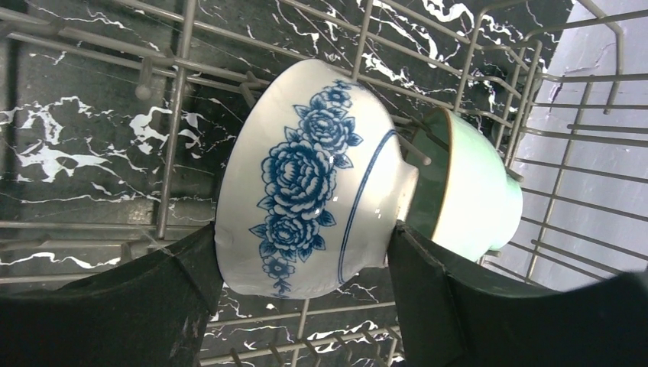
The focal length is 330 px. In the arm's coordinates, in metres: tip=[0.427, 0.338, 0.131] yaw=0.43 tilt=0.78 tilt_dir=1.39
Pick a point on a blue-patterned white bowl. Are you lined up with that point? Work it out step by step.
Blue-patterned white bowl: at (318, 187)
Going straight down, the gripper lands at: (307, 226)
Offset right in the picture ≈ -0.010 m (measured in the arm's xy plane; from this camera angle, the point appears right of the landing spot)
Offset up in the picture ≈ 0.026 m
Picture right, in the arm's axes = (cos(yaw), sin(yaw)) = (cos(0.43), sin(0.43)) = (0.909, 0.417)
Picture up, in the arm's axes = (-sin(yaw), cos(yaw)) = (-0.417, 0.909)
Move = offset right · picture right + offset up · picture up = -0.010 · (0.909, 0.417) + 0.026 · (-0.417, 0.909) = (-0.020, 0.019) m
Goal = tip + move = (0.427, 0.338) + (-0.020, 0.019) = (0.407, 0.357) m
Distance to move = √((-0.020)² + 0.019²) = 0.028 m
Lined up (within 0.02 m)? 0.028 ≥ 0.02, so no
